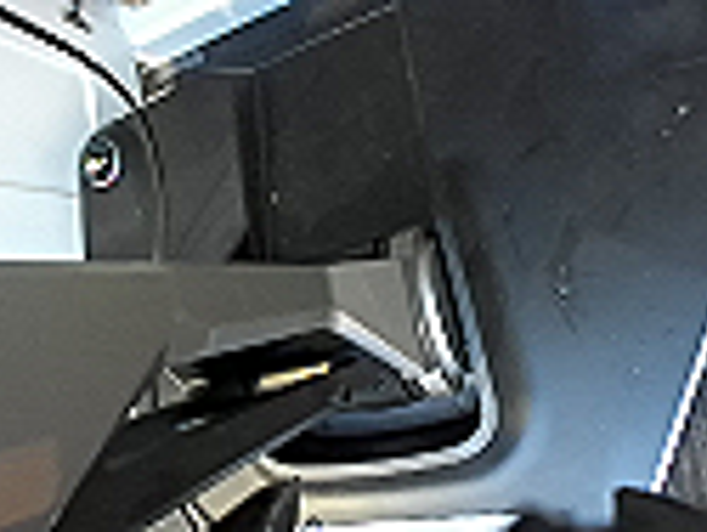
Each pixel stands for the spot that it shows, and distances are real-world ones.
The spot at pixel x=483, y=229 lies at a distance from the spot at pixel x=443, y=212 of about 5cm.
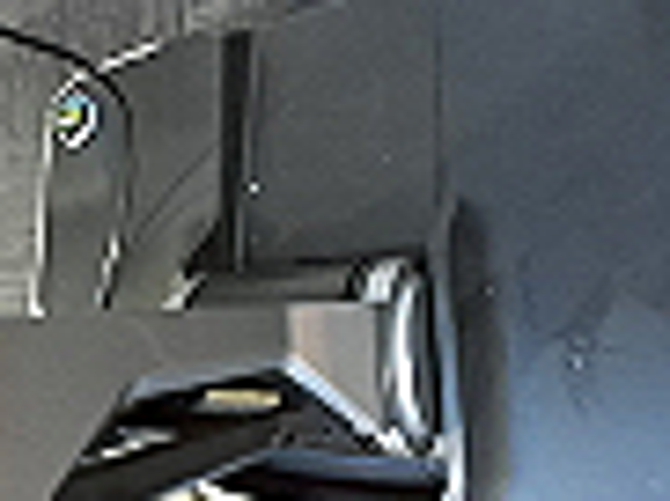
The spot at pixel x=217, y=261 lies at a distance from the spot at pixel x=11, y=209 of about 69cm.
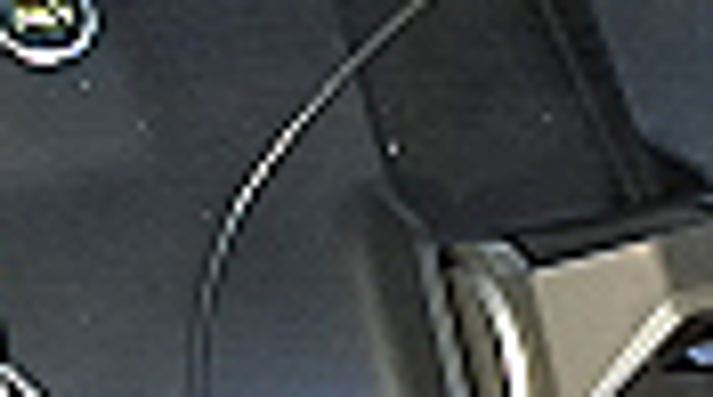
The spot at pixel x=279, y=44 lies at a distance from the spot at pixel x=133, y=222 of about 15cm.
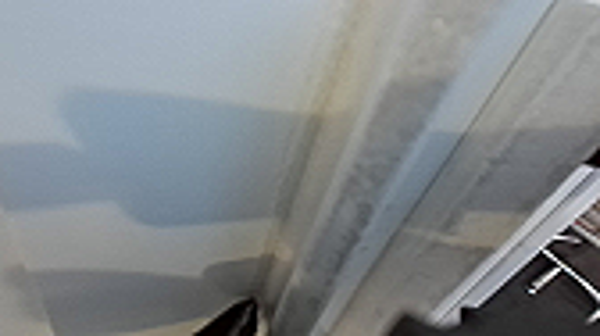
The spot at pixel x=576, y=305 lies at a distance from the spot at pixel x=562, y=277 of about 15cm.
